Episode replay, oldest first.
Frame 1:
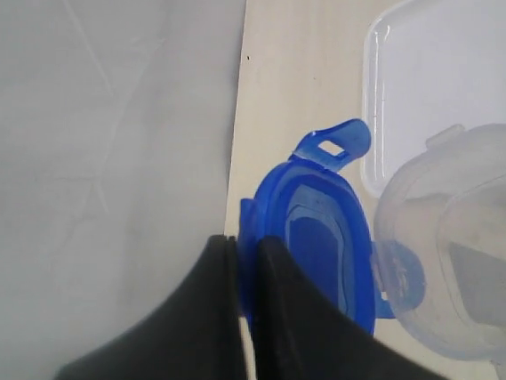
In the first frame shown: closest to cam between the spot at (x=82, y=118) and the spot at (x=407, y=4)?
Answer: the spot at (x=407, y=4)
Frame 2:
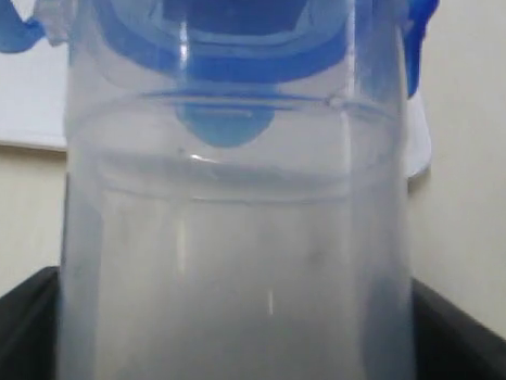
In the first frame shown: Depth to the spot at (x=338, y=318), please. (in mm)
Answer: 79 mm
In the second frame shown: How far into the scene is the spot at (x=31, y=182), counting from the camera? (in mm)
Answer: 236 mm
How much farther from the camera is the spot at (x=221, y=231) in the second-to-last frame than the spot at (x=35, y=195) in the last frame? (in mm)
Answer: 373 mm
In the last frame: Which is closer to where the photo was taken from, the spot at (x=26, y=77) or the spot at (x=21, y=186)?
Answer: the spot at (x=21, y=186)
